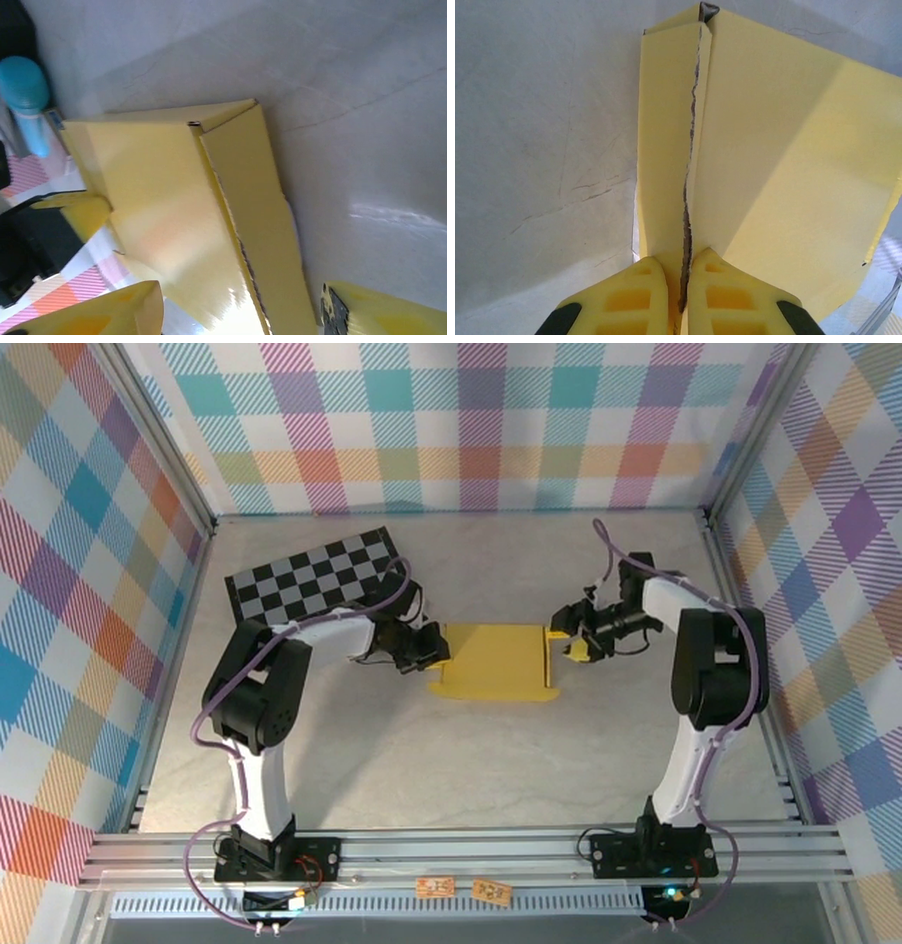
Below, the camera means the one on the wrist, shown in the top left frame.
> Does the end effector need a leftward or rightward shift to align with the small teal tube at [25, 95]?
In this image, the small teal tube at [25, 95] sits on the gripper's left.
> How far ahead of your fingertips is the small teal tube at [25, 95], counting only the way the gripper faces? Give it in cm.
The axial distance from the jaws to the small teal tube at [25, 95] is 24.6 cm.
